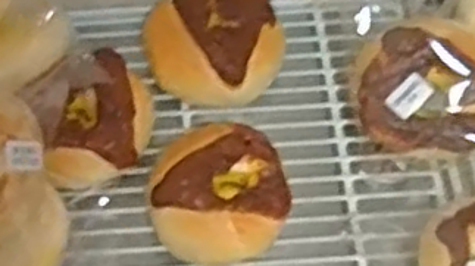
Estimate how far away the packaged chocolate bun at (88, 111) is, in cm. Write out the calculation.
Opposite edges: (74, 52), (112, 181)
Physical size ≈ 10.2 cm
Size in pixels = sqrt((112 - 74)^2 + (181 - 52)^2) = 134 px
Focal length ≈ 930 px
Distance from the camera = focal length * physical size / size in pixels = 930 * 10.2 / 134 = 70.8 cm
